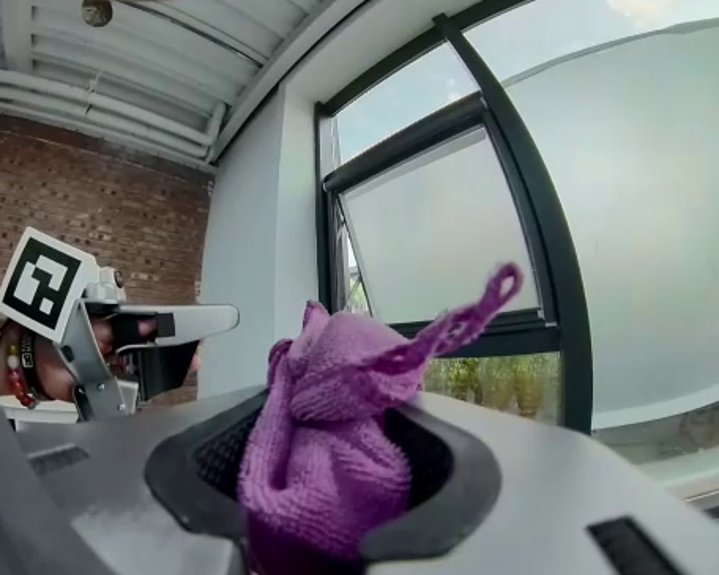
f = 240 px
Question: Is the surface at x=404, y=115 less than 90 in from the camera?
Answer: Yes

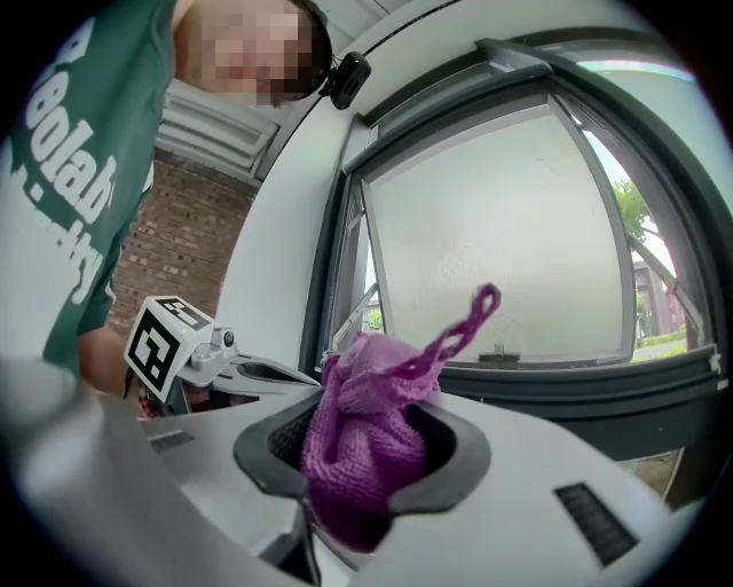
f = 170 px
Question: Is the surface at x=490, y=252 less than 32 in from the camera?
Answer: Yes

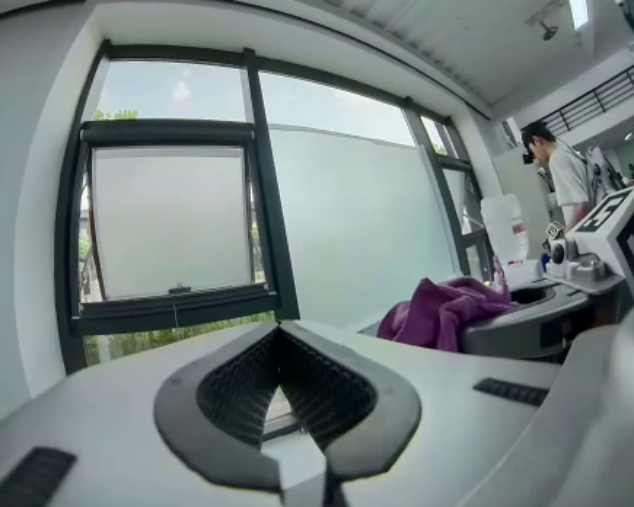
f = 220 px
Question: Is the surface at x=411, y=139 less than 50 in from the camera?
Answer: No

